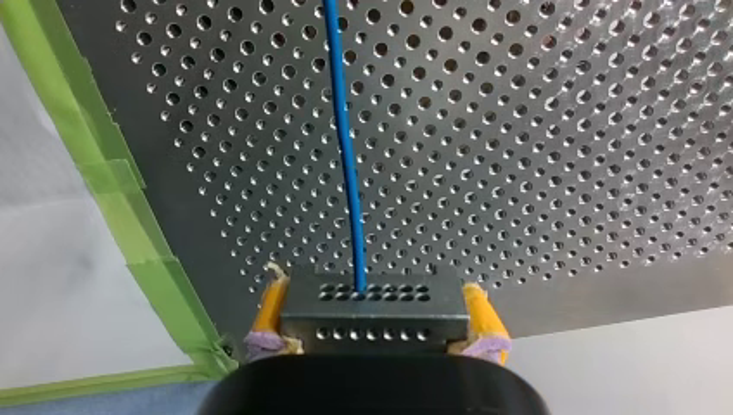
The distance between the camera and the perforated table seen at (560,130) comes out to 352 mm.
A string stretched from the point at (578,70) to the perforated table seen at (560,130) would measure 40 mm.
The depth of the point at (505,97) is 343 mm.
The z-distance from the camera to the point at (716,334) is 464 mm.
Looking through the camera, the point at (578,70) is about 331 mm away.
